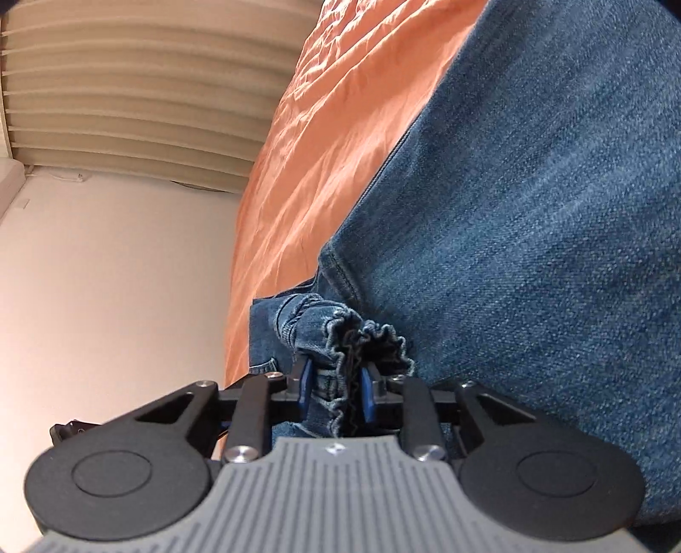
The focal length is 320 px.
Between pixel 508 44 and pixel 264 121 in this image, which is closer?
pixel 508 44

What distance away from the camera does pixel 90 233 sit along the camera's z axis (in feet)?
4.432

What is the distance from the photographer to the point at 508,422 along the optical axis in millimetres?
71

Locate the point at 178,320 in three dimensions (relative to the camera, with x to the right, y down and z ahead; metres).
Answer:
(-0.748, 0.157, 1.357)

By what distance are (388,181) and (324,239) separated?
0.389 ft

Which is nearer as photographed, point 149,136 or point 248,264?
point 248,264

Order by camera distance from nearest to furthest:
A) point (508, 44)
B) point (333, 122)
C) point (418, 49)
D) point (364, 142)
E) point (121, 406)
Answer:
1. point (508, 44)
2. point (418, 49)
3. point (364, 142)
4. point (333, 122)
5. point (121, 406)

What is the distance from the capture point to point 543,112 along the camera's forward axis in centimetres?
8.7

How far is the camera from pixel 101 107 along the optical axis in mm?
1205

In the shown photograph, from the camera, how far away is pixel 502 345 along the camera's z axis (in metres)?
0.097

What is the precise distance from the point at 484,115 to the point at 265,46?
1.512 m

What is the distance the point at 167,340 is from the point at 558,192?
1.495m

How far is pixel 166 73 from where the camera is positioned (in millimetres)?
1161

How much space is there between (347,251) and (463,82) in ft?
0.431

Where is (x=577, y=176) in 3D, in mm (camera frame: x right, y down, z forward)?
(76, -35, 75)

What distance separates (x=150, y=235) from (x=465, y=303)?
5.883 ft

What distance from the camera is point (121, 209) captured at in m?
1.521

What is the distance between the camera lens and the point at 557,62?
0.250 ft

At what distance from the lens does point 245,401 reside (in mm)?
77

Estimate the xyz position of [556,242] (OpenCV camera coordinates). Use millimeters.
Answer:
(69, -14, 83)

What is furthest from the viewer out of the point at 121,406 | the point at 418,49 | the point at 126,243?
the point at 126,243

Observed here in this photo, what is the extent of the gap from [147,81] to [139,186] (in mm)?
706

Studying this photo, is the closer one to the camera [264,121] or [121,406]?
[121,406]
